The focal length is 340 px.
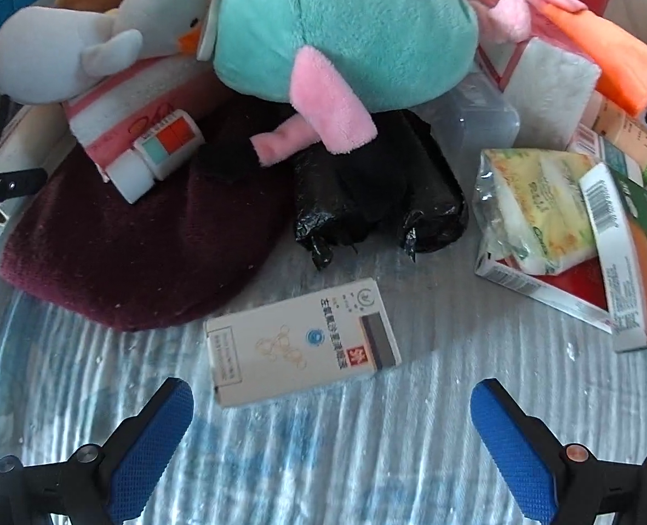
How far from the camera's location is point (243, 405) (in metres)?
0.10

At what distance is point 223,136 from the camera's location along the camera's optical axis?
15.3 cm

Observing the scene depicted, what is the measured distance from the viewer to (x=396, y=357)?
0.10 metres

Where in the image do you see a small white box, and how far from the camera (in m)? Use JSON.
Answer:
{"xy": [301, 347], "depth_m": 0.104}

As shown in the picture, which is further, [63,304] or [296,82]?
[63,304]

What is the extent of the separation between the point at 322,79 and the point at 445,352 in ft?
0.37

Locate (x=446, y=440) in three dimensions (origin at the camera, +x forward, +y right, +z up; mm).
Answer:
(112, 48, -69)

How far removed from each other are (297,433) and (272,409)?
14 millimetres

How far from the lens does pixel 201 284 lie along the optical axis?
0.435 feet

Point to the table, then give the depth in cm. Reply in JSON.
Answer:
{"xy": [339, 511], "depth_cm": 10.1}

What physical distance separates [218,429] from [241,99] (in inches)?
6.40

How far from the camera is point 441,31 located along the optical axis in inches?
3.54

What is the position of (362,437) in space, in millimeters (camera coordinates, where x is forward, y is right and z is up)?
(115, 15, -66)

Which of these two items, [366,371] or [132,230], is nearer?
[366,371]

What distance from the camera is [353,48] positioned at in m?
0.09

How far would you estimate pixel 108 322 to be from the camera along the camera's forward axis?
0.13m

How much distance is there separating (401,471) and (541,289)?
0.320ft

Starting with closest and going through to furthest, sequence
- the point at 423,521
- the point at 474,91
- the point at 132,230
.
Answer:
1. the point at 423,521
2. the point at 474,91
3. the point at 132,230

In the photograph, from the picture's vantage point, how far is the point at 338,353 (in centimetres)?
10.2
